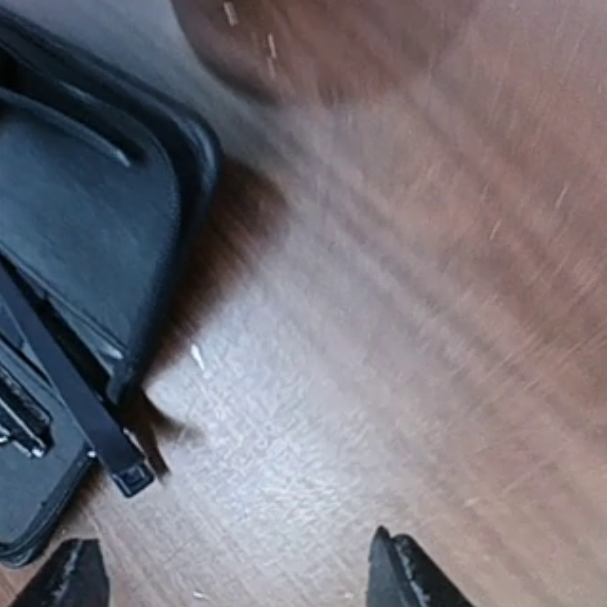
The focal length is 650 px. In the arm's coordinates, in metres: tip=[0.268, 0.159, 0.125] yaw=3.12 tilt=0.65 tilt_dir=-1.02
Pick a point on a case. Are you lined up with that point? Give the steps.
Case: at (46, 186)
Spot straight below the gripper: (371, 432)
Gap right in the image ≈ -0.112 m
Gap up in the image ≈ 0.087 m
Image right, in the arm's axes = (cos(yaw), sin(yaw)) = (cos(3.12), sin(3.12)) = (-1.000, 0.022)
Image up, in the arm's axes = (-sin(yaw), cos(yaw)) = (-0.022, -1.000)
Move = gap right × image right + gap up × image up = -0.112 × (-1.000, 0.022) + 0.087 × (-0.022, -1.000) = (0.110, -0.089) m
New position = tip + move = (0.268, 0.159) + (0.110, -0.089) = (0.378, 0.070) m
Length of the move = √(0.110² + (-0.089)²) = 0.141 m
Lined up (within 0.02 m)? 0.141 ≥ 0.02, so no
